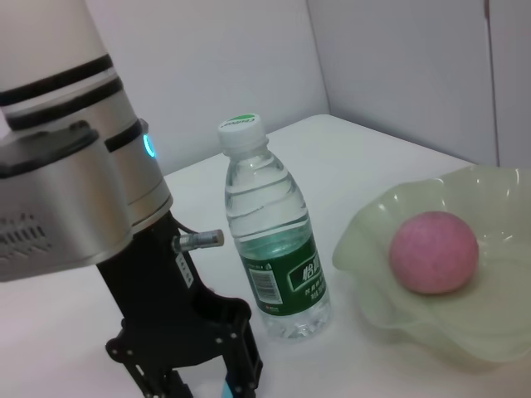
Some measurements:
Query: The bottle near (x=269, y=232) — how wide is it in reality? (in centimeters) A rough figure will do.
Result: ~6 centimeters
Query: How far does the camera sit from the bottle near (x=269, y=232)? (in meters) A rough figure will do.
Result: ~0.36 meters
